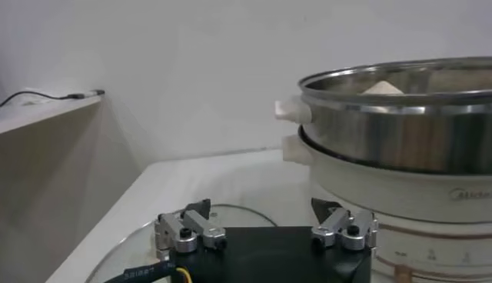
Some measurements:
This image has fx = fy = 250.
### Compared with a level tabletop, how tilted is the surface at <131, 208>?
0 degrees

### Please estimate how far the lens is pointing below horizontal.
20 degrees

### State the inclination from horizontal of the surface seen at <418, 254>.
84 degrees

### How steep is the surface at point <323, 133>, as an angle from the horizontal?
88 degrees

